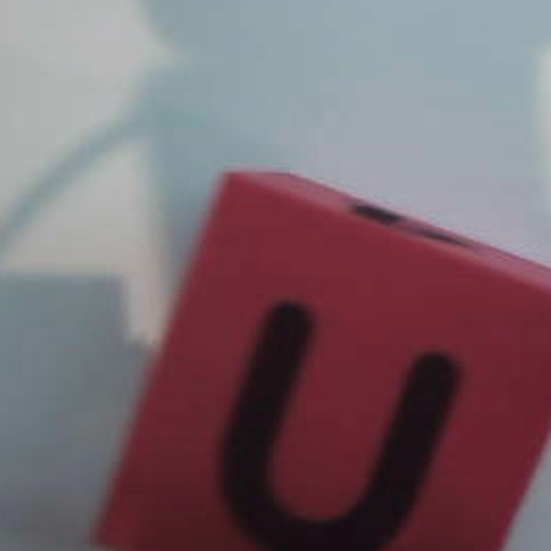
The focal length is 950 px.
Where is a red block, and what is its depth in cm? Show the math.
Location: (364, 370)
Edges: (164, 346), (527, 483)
Span in pixels = sqrt((527 - 164)^2 + (483 - 346)^2) = 388 px
Actual span ≈ 4.9 cm
Distance = focal length * actual span / span in pixels = 950 * 4.9 / 388 = 12.0 cm
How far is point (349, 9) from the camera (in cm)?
16.5
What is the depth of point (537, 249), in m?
0.165
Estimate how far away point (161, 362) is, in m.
0.120
